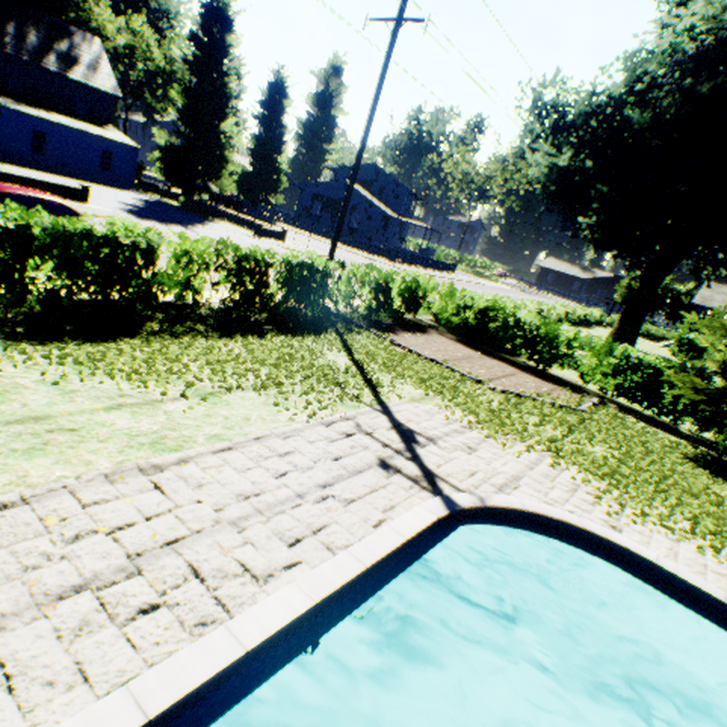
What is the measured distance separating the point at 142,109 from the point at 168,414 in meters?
88.4

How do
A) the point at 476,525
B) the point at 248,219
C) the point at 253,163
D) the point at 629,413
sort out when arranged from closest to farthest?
the point at 476,525 → the point at 629,413 → the point at 248,219 → the point at 253,163

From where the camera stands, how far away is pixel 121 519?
446 cm

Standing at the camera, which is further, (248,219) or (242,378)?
(248,219)

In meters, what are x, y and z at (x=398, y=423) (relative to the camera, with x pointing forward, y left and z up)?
(9.09, -0.62, -1.14)

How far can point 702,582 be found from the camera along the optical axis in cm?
702

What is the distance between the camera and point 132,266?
971 centimetres

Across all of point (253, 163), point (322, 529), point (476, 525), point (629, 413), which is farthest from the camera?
point (253, 163)

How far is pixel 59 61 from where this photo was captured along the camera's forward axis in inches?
1463

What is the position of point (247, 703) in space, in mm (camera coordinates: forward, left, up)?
(4114, 1039, -3021)

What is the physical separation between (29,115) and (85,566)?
40.0 meters

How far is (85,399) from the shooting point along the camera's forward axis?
248 inches

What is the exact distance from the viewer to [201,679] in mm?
3247

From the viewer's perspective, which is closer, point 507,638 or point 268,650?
point 268,650

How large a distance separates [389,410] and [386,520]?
381cm

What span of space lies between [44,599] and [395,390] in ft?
26.5

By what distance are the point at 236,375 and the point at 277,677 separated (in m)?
5.41

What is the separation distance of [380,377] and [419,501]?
5.14 meters

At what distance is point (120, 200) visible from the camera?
30.3 metres

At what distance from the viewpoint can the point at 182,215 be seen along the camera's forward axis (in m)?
32.8

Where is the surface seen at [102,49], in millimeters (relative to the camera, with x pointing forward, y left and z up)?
(41845, 23261, 27813)

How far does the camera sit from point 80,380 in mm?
6676

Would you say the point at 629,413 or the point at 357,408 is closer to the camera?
the point at 357,408
